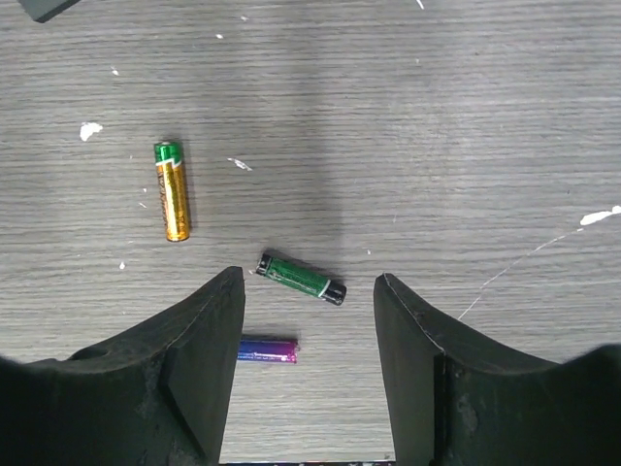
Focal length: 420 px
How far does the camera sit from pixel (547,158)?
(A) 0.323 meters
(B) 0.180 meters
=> B
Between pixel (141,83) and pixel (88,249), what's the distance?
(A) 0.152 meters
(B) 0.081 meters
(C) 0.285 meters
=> B
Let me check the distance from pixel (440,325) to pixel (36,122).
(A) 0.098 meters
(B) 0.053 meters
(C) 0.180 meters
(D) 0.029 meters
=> C
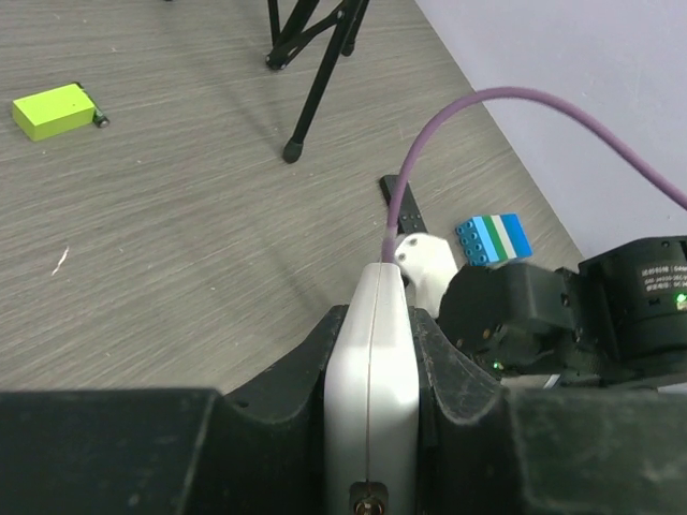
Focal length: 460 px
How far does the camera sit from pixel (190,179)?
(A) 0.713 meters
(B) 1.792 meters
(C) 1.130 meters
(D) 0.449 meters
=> D
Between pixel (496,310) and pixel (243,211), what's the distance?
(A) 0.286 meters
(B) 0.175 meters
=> A
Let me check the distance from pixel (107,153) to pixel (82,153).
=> 0.019 meters
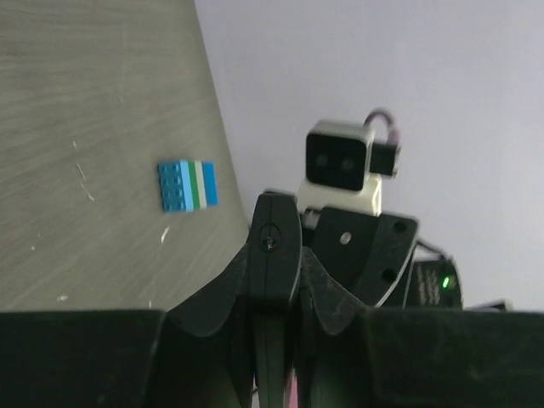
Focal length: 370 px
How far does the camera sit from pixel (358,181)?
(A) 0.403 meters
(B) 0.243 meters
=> B
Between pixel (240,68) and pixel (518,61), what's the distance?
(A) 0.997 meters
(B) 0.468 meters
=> B
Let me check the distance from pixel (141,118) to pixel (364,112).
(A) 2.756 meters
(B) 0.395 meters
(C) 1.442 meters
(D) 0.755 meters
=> B
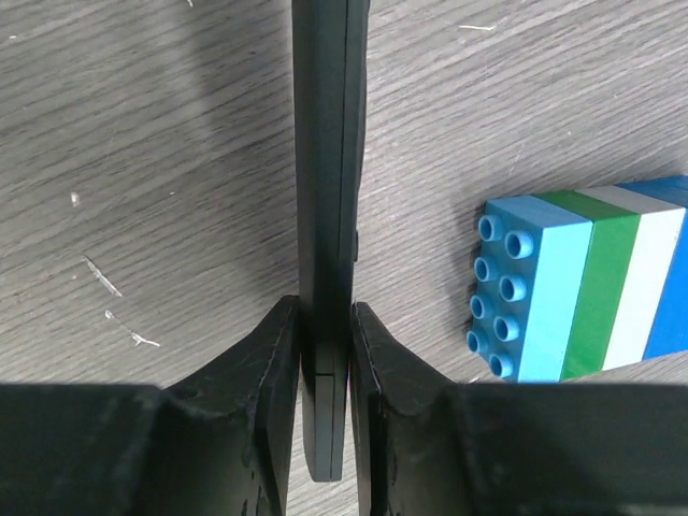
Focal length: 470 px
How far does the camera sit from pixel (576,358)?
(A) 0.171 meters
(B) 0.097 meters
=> A
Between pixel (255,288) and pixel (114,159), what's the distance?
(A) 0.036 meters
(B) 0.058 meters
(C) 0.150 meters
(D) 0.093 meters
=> B
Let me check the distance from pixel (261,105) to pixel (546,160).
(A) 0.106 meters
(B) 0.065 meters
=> A
